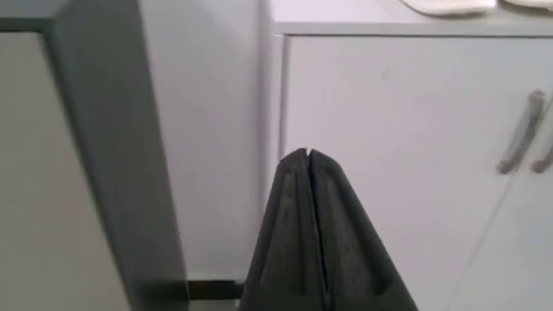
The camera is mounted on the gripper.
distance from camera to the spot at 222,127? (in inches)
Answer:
21.0 inches
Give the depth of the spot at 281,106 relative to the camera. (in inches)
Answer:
10.3 inches
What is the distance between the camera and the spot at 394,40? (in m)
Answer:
0.236 metres
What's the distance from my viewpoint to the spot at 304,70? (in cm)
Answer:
24.5 centimetres
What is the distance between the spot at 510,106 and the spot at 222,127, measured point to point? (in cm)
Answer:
33.9 centimetres
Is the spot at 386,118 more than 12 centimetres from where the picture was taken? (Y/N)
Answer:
Y
